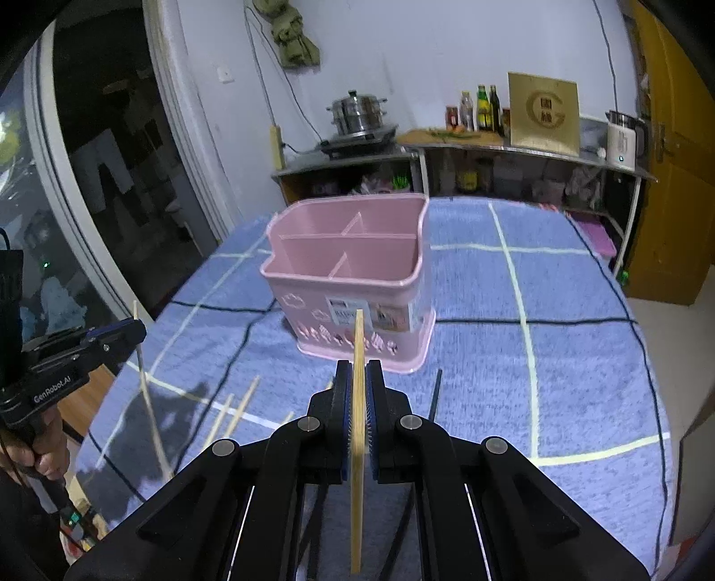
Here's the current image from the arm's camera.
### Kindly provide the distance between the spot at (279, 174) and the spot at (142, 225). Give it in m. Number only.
2.59

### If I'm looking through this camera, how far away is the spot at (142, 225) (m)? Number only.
2.52

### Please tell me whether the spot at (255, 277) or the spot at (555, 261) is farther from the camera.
spot at (255, 277)

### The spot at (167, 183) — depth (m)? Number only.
2.37

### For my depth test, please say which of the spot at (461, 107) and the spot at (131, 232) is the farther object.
spot at (131, 232)

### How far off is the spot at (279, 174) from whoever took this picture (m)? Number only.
1.23

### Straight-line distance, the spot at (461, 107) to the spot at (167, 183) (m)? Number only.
2.98

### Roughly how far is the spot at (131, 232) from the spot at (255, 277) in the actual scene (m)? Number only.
3.27

